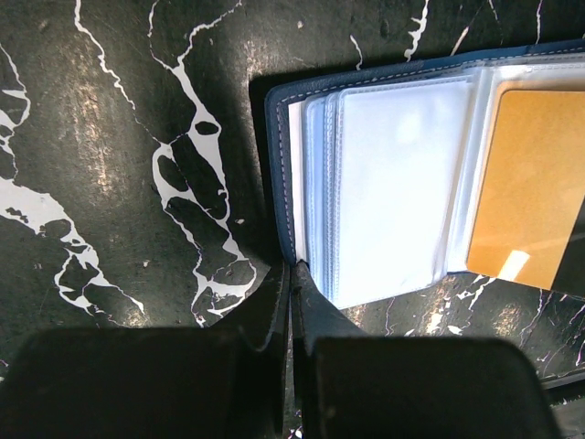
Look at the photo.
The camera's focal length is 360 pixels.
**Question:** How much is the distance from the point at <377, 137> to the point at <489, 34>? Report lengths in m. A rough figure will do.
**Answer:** 0.06m

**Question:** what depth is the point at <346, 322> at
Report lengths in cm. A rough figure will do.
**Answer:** 8cm

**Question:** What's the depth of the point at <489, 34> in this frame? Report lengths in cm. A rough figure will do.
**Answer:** 13cm

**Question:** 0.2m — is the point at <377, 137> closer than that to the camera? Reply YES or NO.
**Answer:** YES

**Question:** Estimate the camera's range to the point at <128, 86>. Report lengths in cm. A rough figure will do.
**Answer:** 11cm

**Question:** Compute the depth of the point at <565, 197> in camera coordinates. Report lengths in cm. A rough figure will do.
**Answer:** 13cm

